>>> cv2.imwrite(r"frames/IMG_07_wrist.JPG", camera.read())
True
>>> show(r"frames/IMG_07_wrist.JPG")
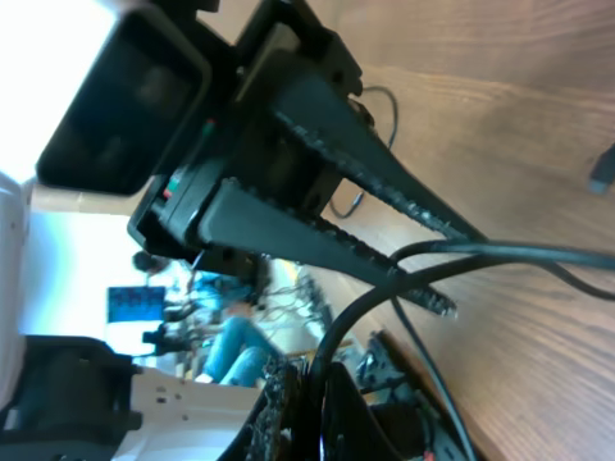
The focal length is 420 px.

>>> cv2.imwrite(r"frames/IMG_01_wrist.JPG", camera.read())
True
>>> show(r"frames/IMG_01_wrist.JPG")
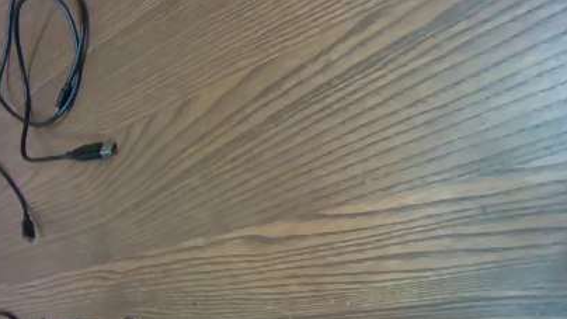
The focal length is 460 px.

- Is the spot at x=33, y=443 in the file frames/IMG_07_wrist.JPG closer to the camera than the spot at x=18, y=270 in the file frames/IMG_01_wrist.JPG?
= Yes.
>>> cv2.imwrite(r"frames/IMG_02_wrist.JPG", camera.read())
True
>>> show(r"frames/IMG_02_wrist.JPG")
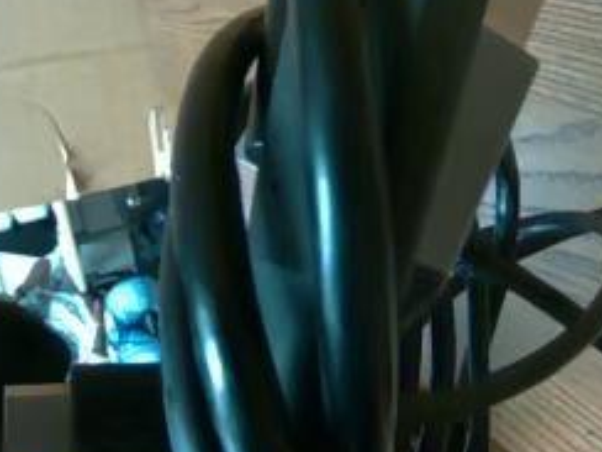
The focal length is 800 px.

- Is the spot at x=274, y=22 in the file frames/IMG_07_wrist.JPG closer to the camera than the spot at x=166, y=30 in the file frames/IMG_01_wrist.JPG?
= Yes.
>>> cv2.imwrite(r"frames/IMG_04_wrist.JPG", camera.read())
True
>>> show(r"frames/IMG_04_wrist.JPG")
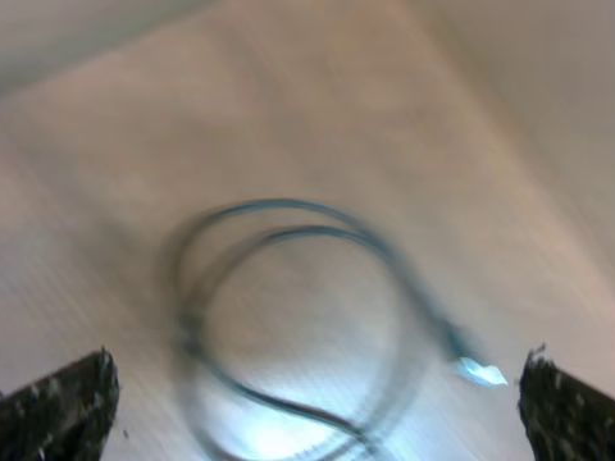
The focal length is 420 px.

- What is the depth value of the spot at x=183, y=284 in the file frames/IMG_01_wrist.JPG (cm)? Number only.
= 42
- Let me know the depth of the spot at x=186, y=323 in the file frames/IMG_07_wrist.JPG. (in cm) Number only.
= 287
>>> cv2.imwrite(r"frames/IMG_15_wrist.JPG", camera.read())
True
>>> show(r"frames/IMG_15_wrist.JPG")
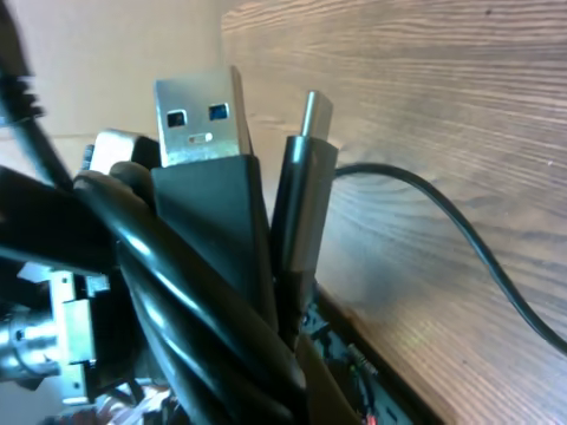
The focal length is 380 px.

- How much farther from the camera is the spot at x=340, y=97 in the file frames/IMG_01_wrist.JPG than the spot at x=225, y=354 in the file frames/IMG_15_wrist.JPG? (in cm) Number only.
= 24
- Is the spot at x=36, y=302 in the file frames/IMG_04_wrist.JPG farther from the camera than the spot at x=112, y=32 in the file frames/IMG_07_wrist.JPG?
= Yes.
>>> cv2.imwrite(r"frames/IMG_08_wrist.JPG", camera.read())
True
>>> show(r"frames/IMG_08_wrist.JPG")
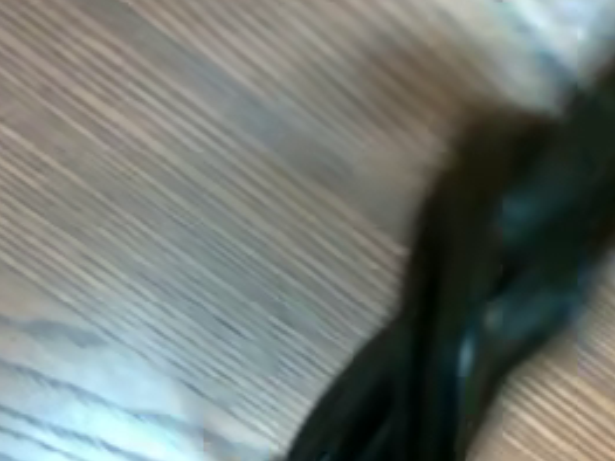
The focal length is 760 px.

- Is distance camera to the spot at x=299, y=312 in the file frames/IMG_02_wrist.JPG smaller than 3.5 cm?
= No.
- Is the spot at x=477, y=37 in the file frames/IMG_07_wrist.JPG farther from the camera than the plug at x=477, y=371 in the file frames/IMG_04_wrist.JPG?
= Yes.
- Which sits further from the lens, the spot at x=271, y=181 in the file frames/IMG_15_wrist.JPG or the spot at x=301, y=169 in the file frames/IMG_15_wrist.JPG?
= spot at x=271, y=181 in the file frames/IMG_15_wrist.JPG
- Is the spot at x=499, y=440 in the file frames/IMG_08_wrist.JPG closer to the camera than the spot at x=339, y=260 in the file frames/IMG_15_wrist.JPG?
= Yes.
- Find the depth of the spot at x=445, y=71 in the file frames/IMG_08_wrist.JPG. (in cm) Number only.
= 23
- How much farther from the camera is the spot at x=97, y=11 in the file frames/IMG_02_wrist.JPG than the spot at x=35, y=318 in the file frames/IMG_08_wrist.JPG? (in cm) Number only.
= 57
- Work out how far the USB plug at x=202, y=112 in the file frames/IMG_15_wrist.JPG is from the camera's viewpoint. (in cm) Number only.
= 11
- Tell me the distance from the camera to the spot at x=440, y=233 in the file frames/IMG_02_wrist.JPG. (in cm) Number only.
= 9
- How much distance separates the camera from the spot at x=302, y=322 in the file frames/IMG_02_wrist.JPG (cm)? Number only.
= 8
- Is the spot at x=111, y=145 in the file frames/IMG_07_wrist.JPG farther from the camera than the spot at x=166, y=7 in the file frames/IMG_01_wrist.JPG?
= No.
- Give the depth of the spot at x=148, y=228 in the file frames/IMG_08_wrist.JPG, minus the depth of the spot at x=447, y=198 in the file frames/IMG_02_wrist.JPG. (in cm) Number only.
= 15
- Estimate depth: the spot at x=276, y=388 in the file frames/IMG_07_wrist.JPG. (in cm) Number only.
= 8
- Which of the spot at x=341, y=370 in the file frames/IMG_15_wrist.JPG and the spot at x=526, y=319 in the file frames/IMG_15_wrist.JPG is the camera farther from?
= spot at x=341, y=370 in the file frames/IMG_15_wrist.JPG
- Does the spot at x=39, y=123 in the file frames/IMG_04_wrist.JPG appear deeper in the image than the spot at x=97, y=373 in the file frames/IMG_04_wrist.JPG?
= Yes.
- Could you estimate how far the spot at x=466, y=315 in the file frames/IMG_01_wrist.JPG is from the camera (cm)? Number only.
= 26
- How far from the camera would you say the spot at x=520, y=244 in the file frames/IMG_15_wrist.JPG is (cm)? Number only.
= 24
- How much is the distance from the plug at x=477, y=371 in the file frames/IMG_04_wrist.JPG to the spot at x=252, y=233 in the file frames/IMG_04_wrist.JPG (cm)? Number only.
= 18
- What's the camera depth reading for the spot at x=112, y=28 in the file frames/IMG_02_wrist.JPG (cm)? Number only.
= 83
